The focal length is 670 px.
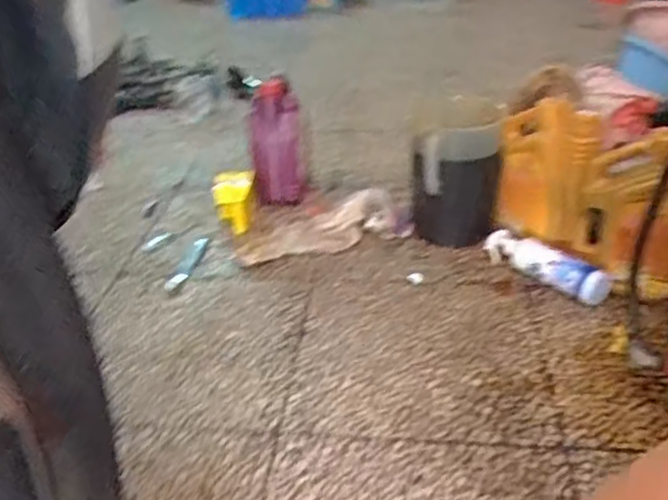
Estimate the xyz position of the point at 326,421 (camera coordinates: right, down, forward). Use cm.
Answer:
(-1.1, 24.0, 93.2)

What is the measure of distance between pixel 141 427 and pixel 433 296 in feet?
1.76

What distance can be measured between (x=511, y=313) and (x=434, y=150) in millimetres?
311

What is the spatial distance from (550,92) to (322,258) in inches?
21.95

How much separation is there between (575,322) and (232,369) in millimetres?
571

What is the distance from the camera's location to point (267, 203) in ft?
4.79

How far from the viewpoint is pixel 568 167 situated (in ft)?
3.77

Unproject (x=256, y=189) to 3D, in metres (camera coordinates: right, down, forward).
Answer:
(-0.176, -0.138, 1.517)

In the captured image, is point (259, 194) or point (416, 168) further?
point (259, 194)

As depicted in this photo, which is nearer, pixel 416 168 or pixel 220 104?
pixel 416 168

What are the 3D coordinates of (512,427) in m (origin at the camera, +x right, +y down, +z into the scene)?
(0.244, 0.243, 0.911)

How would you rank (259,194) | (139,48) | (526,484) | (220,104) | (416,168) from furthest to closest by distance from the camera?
(139,48)
(220,104)
(259,194)
(416,168)
(526,484)

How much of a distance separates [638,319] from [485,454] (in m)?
0.43

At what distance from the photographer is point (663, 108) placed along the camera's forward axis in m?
1.20

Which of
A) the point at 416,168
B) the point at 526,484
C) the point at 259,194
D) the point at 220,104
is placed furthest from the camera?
the point at 220,104

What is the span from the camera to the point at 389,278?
1.23 meters

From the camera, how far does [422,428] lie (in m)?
0.92

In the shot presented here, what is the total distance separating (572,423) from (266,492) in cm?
42.5

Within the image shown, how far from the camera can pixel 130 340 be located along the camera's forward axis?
1092 mm

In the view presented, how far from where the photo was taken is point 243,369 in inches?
40.82

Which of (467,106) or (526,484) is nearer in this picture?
(526,484)

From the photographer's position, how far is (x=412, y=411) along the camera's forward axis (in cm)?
94.1

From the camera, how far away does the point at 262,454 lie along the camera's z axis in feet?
2.91
